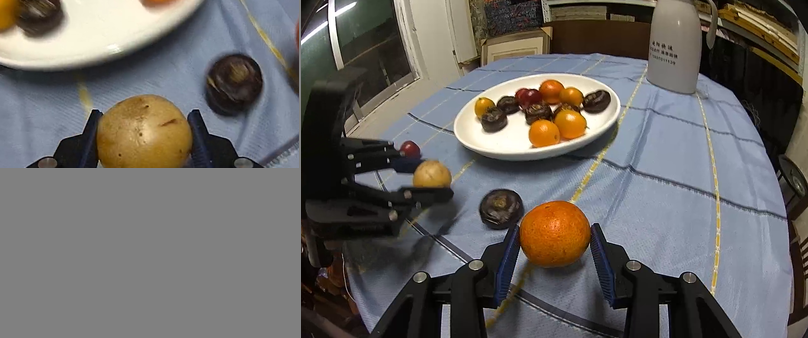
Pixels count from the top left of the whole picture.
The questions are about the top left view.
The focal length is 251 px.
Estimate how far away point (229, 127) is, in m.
0.153
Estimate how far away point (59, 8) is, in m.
0.198
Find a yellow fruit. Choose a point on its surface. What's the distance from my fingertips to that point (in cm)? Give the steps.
Where the fingertips would meet: pixel (144, 120), depth ≈ 13.1 cm
Yellow fruit: pixel (144, 139), depth ≈ 9.2 cm
Forward = object depth - fingertip depth = 9.2 - 13.1 = -3.9 cm
Right of the fingertips ≈ 0.0 cm
Down from the fingertips ≈ -0.3 cm
Total distance = √(forward² + right² + down²) = √((-3.9)² + 0.0² + (-0.3)²) = 3.9 cm
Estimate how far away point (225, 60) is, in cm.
16.1
